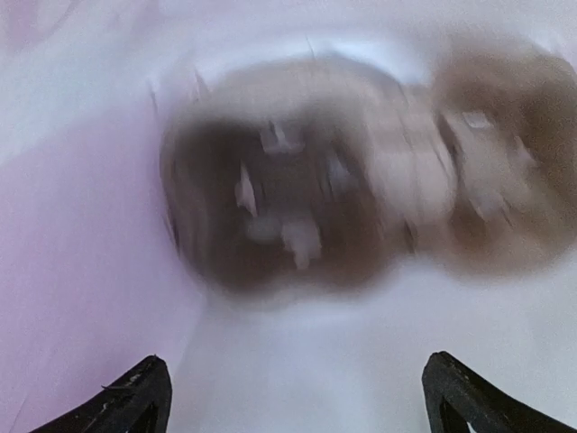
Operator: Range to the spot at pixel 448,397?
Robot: Estimated at 77 mm.
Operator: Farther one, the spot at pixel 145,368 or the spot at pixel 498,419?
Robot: The spot at pixel 145,368 is the farther one.
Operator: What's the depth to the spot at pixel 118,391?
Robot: 67 mm, roughly.
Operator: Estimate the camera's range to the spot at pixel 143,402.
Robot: Close to 76 mm.
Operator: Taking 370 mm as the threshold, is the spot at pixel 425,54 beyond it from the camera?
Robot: no
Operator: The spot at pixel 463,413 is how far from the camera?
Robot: Somewhere near 69 mm.
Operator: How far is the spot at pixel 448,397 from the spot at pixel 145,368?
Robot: About 98 mm apart.
